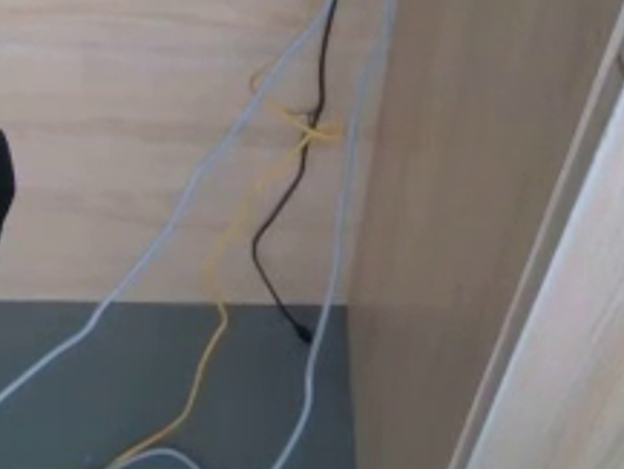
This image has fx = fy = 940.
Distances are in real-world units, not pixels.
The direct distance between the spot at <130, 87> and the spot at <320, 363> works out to 43.0 cm.
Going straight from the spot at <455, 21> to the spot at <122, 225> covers 60.8 cm.
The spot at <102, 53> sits 99.7 cm from the camera.
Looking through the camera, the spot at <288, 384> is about 122.0 cm away.
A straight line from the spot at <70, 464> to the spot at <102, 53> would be 47.9 cm long.
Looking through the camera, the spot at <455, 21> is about 69.6 cm away.
